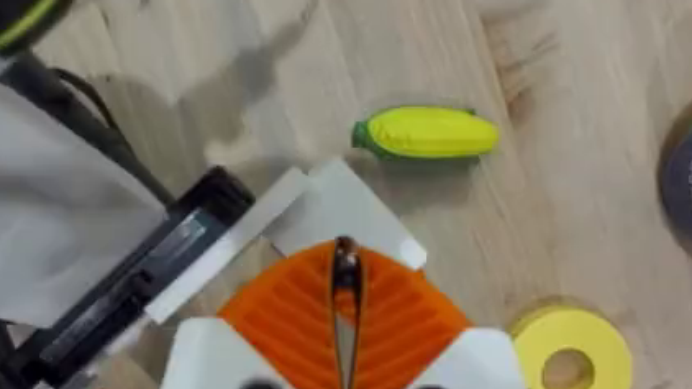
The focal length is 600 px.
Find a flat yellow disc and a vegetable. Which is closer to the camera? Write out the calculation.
Flat yellow disc: at (568, 368), depth ≈ 41.2 cm
Vegetable: at (428, 132), depth ≈ 36.1 cm
Depths: 36.1 < 41.2
Answer: vegetable
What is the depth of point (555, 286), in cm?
40.8
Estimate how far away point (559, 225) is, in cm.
40.4
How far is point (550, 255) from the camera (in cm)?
40.6
